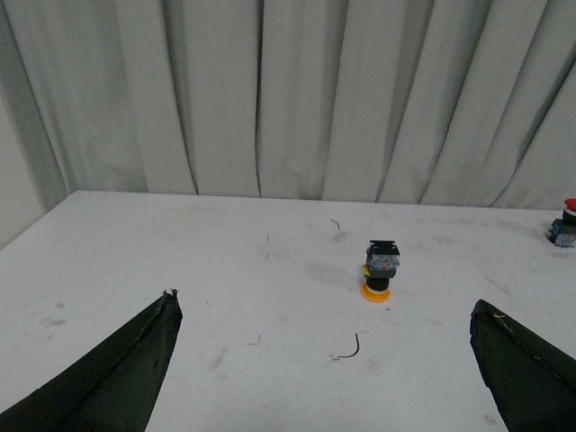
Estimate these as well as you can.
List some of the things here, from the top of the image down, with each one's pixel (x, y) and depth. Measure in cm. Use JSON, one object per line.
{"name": "grey curtain", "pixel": [471, 103], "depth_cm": 56.5}
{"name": "black and orange object", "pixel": [382, 257], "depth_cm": 43.5}

